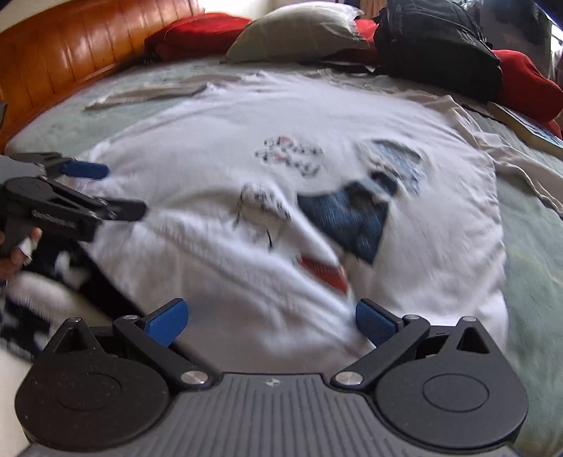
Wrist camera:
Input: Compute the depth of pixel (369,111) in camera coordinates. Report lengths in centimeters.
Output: ~30.5 centimetres.
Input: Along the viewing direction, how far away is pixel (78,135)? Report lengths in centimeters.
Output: ~35.8 centimetres.
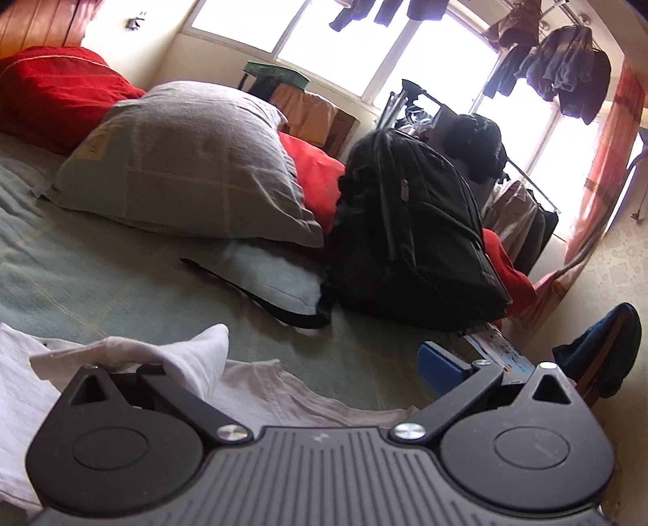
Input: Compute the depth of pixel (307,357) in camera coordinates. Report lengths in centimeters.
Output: ~33.2 centimetres.
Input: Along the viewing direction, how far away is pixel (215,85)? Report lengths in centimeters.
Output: ~65.7 centimetres.
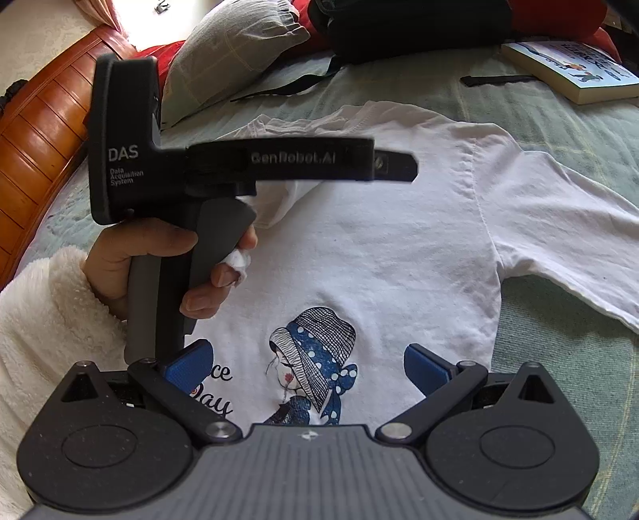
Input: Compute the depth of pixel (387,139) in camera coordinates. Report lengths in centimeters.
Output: ~28.0 centimetres.
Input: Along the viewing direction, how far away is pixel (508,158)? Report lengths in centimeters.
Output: ~21.7 centimetres.
